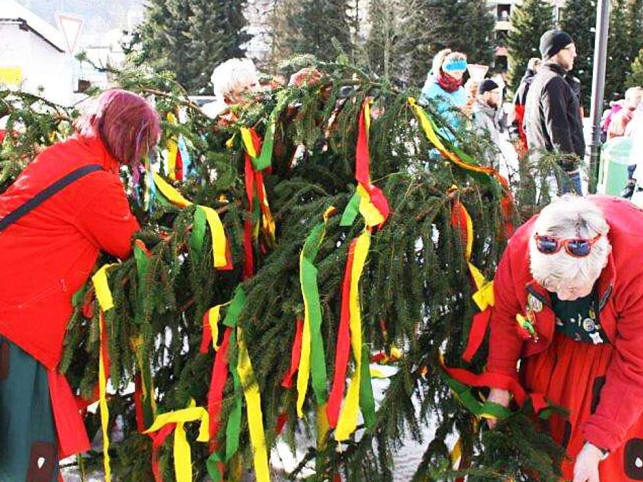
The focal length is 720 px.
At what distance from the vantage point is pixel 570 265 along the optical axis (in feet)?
6.18

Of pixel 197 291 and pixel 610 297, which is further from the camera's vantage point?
pixel 197 291

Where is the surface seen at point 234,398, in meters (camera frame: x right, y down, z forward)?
(-0.29, 0.53, 2.44)

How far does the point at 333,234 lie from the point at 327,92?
625 mm

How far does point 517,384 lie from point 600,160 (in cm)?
690

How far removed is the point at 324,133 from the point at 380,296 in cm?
79

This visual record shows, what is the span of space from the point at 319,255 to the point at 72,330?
91cm

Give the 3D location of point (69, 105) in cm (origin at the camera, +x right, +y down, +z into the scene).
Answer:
(-117, -63, 336)

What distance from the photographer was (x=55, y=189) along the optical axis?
7.80ft

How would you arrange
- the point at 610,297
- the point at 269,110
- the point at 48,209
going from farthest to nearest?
1. the point at 269,110
2. the point at 48,209
3. the point at 610,297

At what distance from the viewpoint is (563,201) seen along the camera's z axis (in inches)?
79.7

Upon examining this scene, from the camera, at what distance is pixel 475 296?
2.40 m

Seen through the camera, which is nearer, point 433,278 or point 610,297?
point 610,297

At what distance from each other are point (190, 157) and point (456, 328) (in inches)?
55.9

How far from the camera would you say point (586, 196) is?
7.34ft

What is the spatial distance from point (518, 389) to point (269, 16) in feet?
106

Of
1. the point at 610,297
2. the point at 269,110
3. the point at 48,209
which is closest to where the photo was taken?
the point at 610,297

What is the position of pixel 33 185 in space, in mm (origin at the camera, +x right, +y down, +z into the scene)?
(-961, -186, 2402)

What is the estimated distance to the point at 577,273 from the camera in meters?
1.89

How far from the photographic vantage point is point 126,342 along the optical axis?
2589 millimetres

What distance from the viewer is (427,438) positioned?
3.56m

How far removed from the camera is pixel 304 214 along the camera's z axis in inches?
105
